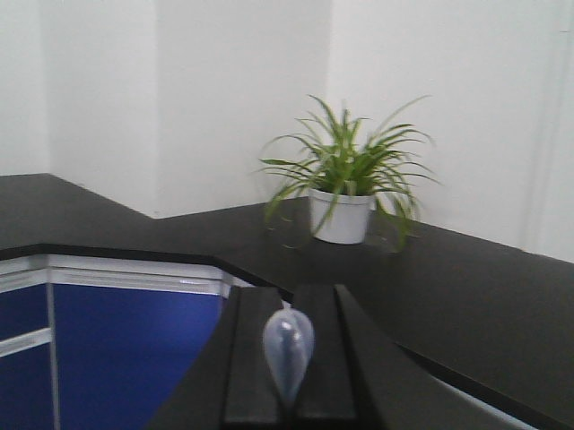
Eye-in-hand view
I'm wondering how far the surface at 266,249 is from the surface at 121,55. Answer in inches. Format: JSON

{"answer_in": 25.9}

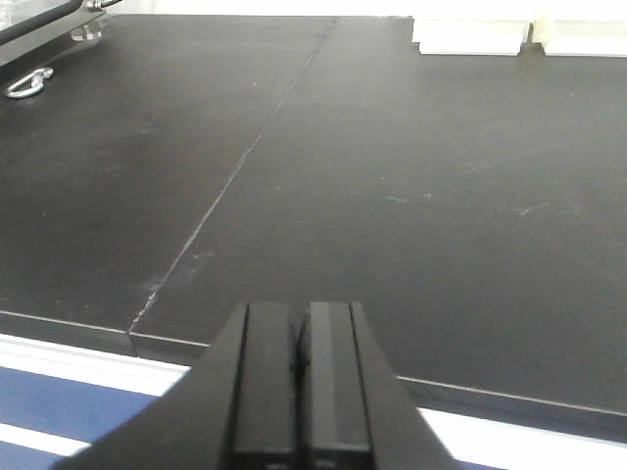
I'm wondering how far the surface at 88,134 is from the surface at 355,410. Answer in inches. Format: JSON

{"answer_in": 21.4}

